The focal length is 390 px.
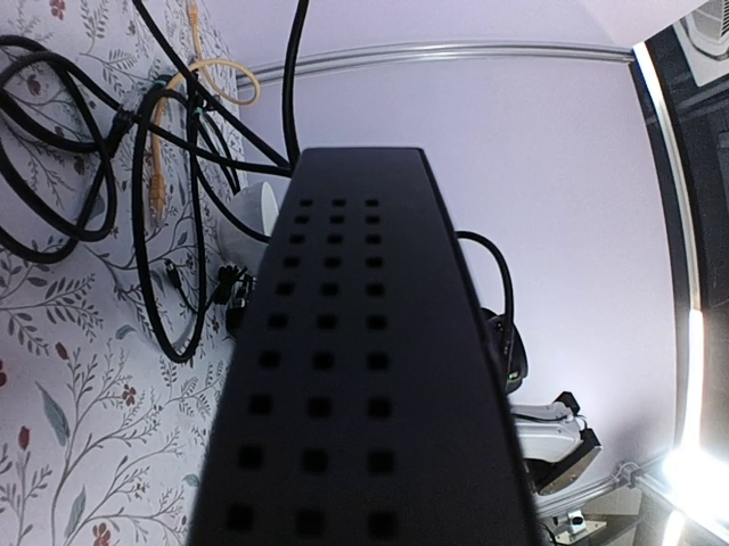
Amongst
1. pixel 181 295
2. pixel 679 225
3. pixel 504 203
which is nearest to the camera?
pixel 181 295

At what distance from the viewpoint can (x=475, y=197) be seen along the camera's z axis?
720mm

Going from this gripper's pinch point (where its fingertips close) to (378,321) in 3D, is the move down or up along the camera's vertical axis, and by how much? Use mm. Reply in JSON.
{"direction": "up", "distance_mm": 45}

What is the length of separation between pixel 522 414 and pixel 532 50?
74.3 centimetres

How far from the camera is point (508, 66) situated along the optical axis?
71.9cm

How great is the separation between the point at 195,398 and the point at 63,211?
188mm

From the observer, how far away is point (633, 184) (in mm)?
740

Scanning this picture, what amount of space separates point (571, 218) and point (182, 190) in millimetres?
728

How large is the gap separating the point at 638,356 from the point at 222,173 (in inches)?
37.10

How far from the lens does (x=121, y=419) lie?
180mm

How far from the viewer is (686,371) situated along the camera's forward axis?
163.4 centimetres

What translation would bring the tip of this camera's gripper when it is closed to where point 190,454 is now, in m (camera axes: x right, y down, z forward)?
(-0.129, 0.090, 0.158)

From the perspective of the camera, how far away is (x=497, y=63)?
2.357 ft

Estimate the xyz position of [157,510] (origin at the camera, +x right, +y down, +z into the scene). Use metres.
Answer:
(-0.125, 0.150, 0.185)

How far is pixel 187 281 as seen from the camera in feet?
1.057

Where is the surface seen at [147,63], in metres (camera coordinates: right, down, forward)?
(-0.185, -0.178, 0.270)

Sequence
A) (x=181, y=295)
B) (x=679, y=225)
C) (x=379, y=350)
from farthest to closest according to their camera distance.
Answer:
(x=679, y=225) → (x=181, y=295) → (x=379, y=350)

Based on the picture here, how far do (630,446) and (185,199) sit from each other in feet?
3.486

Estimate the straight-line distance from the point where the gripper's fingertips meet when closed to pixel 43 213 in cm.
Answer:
17.6

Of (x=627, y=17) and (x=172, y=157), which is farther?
(x=627, y=17)

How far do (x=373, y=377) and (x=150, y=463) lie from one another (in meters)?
0.233

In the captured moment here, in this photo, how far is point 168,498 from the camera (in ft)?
0.658

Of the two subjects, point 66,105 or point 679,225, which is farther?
point 679,225

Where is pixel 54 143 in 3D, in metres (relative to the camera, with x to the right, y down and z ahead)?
(-0.158, -0.064, 0.150)

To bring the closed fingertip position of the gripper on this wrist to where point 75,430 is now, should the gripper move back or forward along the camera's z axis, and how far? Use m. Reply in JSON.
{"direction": "forward", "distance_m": 0.046}

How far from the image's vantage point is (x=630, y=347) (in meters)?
0.742

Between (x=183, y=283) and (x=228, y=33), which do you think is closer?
(x=183, y=283)
